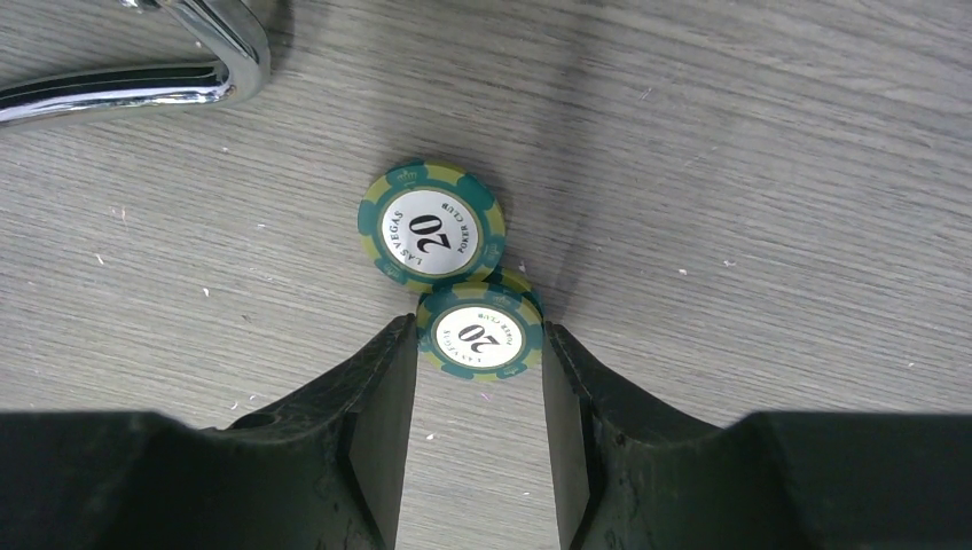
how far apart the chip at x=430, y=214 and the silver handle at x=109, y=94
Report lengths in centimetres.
8
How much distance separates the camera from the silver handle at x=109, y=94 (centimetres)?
12
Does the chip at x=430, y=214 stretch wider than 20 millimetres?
Yes.
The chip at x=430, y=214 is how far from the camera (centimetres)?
13
